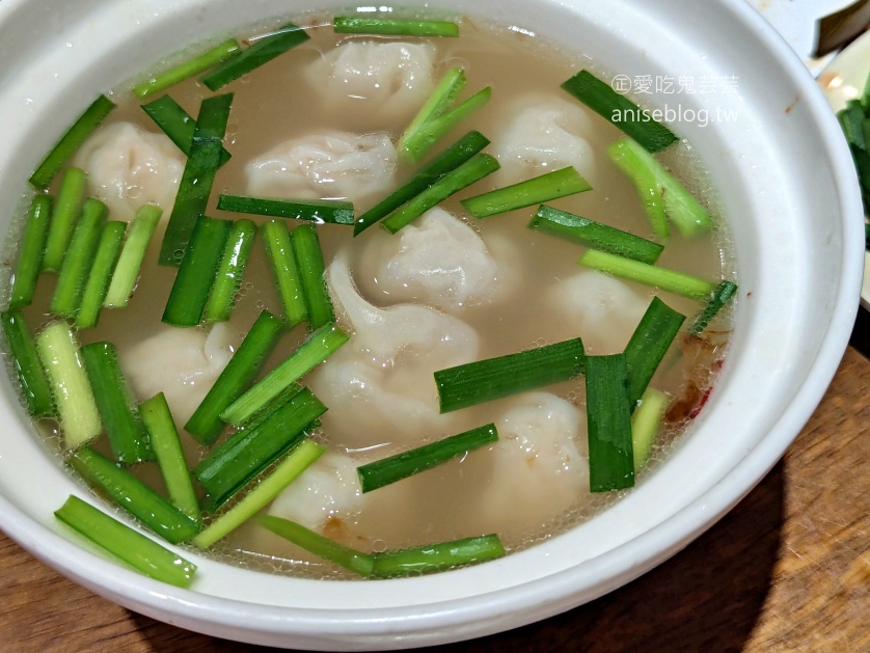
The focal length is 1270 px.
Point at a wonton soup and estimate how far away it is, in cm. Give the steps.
Pixel: (397, 293)
Opposite edges: (7, 246), (729, 329)
Size in pixels = √((729 − 7)² + (329 − 246)²) = 727 px
Physical size ≈ 17.6 cm
Distance = focal length × physical size ÷ size in pixels = 1270 × 17.6 ÷ 727 = 30.7 cm
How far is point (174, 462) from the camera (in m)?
0.28
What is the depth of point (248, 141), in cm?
33.9
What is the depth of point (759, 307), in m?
0.28
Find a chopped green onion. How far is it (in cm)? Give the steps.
Pixel: (508, 374)
Opposite edges: (437, 393), (585, 354)
Size in pixels = √((585 − 437)² + (393 − 354)²) = 153 px
Physical size ≈ 3.5 cm
Distance = focal length × physical size ÷ size in pixels = 1270 × 3.5 ÷ 153 = 29.1 cm
